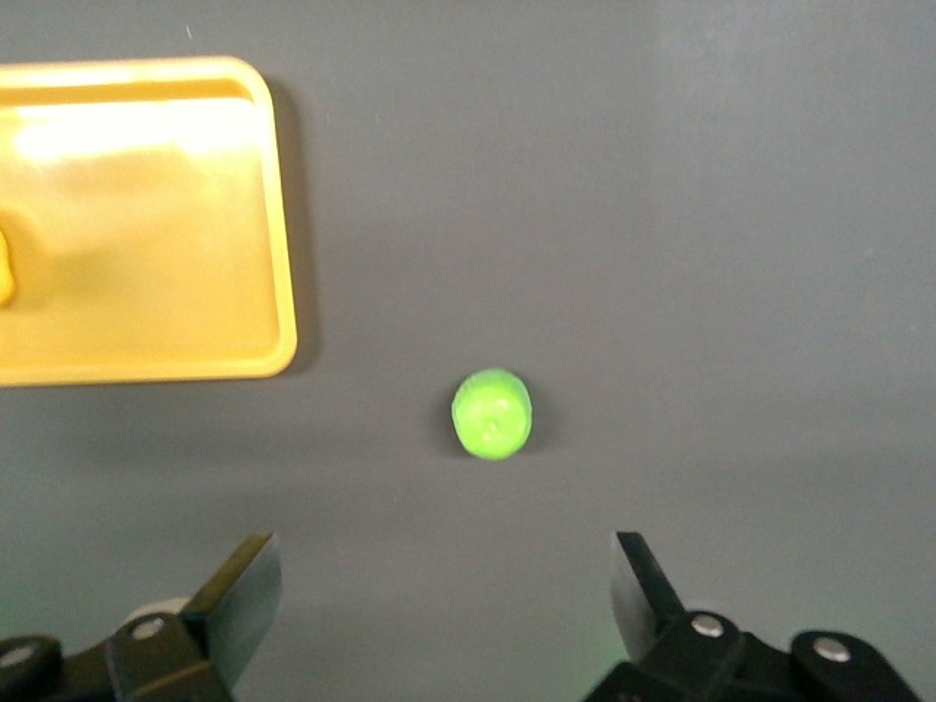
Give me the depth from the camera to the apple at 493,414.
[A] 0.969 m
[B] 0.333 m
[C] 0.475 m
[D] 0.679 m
[C] 0.475 m
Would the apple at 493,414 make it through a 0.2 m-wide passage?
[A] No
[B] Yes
[B] Yes
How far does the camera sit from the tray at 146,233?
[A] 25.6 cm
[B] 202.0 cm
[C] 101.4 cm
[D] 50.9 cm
[D] 50.9 cm
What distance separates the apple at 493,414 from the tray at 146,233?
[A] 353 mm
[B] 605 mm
[A] 353 mm
